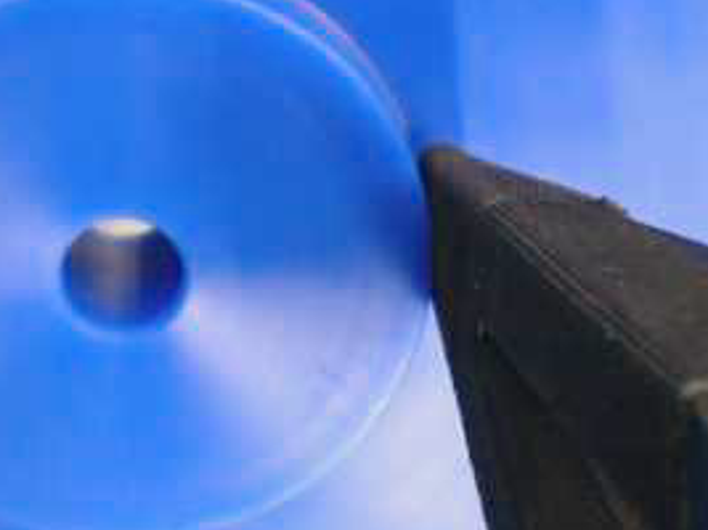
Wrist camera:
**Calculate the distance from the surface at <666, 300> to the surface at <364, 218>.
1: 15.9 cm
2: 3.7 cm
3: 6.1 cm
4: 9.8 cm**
2

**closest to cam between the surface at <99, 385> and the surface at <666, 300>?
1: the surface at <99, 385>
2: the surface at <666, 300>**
2

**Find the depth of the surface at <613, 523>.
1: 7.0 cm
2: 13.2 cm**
2

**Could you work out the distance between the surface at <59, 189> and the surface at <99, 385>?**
1.8 cm

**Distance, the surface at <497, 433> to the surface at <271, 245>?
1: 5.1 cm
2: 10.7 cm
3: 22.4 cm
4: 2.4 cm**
4

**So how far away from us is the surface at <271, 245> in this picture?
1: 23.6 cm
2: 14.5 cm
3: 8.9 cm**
2

